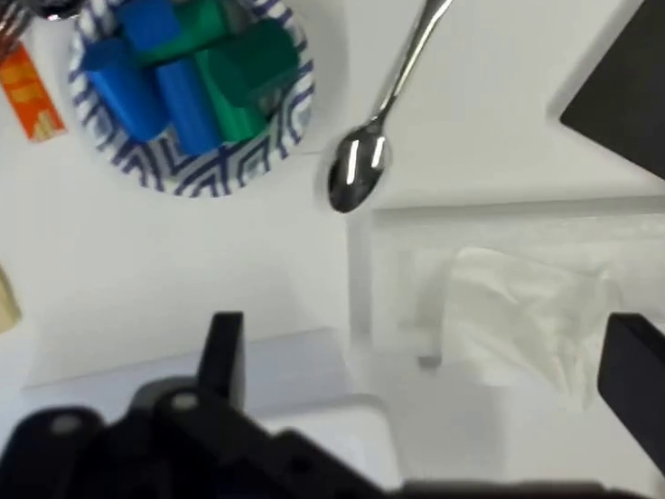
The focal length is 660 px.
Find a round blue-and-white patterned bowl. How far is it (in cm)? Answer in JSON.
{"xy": [213, 174], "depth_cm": 44.2}
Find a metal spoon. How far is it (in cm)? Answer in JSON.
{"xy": [361, 154], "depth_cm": 46.5}
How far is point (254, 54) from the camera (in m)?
0.381
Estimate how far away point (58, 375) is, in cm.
57.1
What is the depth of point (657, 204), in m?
0.473
